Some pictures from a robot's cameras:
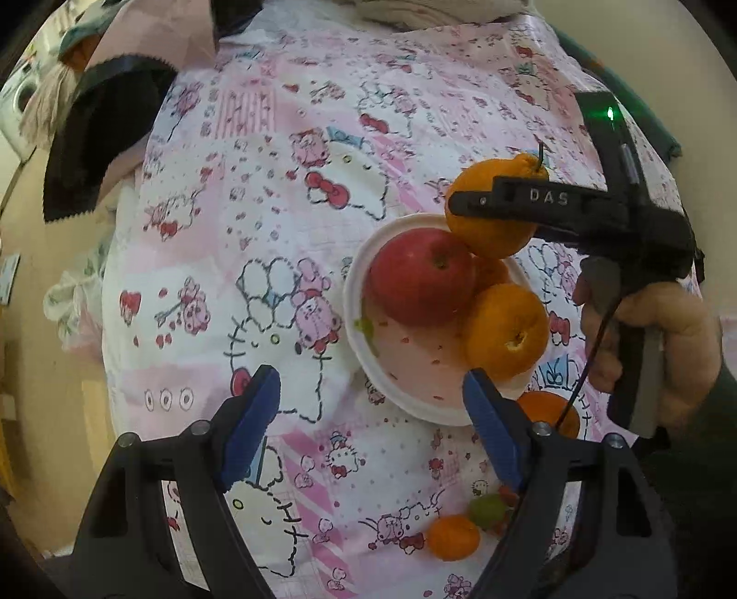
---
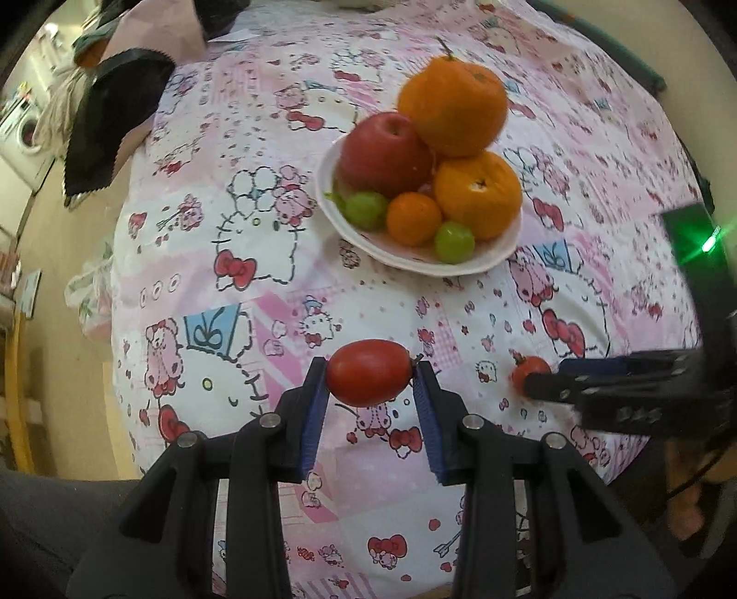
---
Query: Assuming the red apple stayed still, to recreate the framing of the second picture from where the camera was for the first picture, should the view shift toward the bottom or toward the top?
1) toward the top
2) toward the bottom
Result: 2
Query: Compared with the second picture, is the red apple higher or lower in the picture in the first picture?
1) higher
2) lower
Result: 2
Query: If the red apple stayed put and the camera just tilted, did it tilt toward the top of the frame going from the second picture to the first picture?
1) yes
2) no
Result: 1
